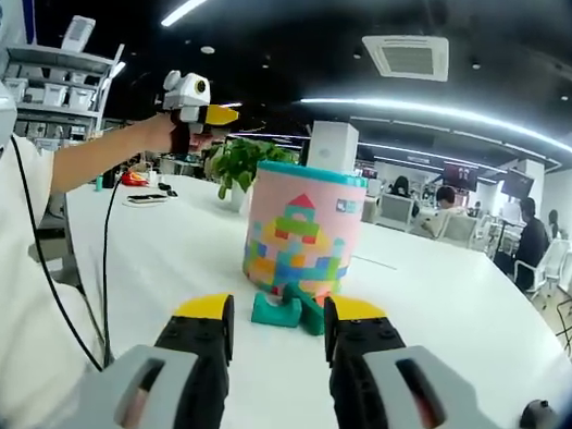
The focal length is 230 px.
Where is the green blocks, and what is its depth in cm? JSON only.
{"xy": [287, 309], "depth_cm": 26.5}
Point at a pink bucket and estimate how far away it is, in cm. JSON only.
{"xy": [302, 236], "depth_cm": 32.3}
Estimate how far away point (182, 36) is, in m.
2.659
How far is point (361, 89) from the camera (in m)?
3.486
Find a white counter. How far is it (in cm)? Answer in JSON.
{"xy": [437, 298], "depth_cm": 33.5}
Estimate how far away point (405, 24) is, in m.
1.596
